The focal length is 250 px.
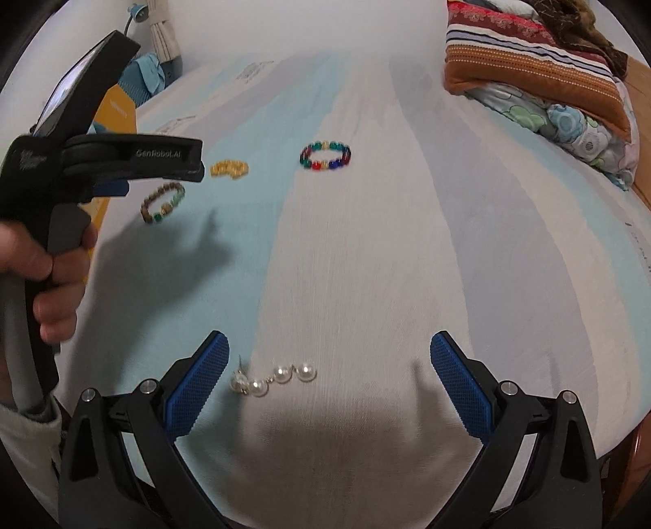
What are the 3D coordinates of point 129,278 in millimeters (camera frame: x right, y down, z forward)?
(-187, 12, 176)

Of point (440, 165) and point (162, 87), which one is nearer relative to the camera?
point (440, 165)

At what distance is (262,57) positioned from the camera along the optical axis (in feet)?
2.662

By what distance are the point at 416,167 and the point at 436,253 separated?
134 millimetres

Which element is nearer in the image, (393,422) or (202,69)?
(393,422)

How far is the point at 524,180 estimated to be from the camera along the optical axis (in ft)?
0.908

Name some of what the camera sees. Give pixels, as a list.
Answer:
- brown bracelet [162, 202]
- yellow bracelet [228, 168]
- multicoloured bracelet [325, 155]

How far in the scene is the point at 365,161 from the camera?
27.4 cm

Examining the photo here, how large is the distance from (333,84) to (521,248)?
2.034ft

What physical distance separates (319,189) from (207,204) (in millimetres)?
117

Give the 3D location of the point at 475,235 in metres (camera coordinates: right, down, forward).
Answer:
(0.131, -0.027, 0.202)

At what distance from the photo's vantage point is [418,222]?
0.210m

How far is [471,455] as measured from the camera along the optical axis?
99 millimetres

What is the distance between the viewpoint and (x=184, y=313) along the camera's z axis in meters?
0.159

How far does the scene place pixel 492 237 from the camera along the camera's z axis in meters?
0.202

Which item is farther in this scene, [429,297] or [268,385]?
[429,297]

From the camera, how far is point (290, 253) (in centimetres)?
19.0

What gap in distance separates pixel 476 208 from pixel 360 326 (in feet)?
0.584
